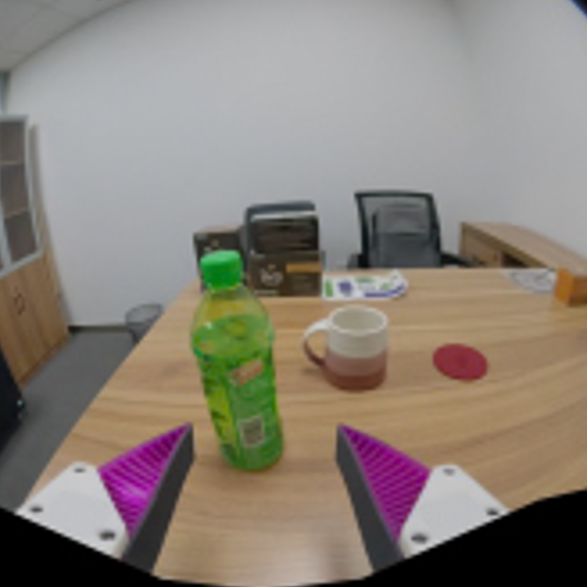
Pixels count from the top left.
i need the depth for the wooden table seen at (506,409) Approx. 11.4 inches
Depth of the red coaster seen at (463,363) from the viewer? Approx. 15.1 inches
Hey, which is nearer the camera, the green plastic bottle seen at (238,366) or the white mug seen at (348,345)? The green plastic bottle
Okay, how far behind the point at (209,549) does the point at (424,381) sit? Approx. 7.4 inches
